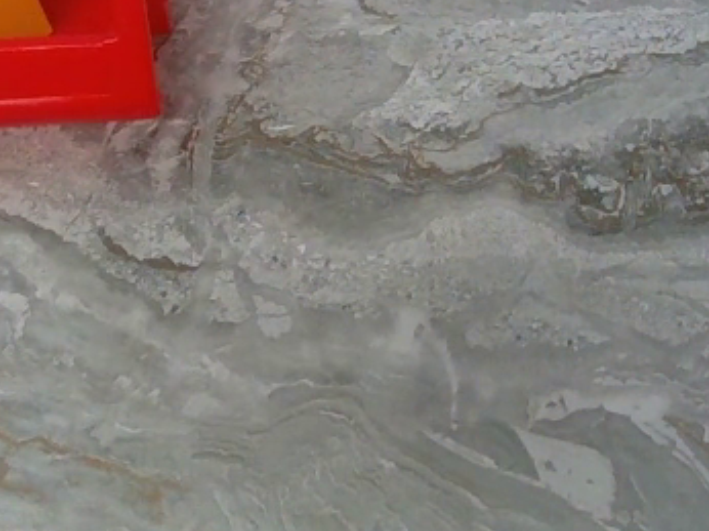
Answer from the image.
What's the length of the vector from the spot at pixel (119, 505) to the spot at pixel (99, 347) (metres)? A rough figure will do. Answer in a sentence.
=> The straight-line distance between the spot at pixel (119, 505) and the spot at pixel (99, 347) is 0.05m.
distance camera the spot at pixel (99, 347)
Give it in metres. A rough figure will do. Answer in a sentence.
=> The photo places the spot at pixel (99, 347) at a depth of 0.27m.
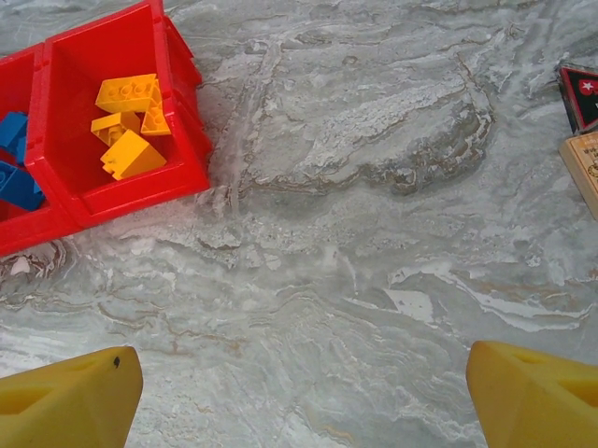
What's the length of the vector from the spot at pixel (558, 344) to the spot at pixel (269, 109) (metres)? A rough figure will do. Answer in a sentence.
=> The straight-line distance between the spot at pixel (558, 344) and the spot at pixel (269, 109) is 0.30m.
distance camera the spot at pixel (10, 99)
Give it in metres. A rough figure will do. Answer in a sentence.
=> The photo places the spot at pixel (10, 99) at a depth of 0.37m.
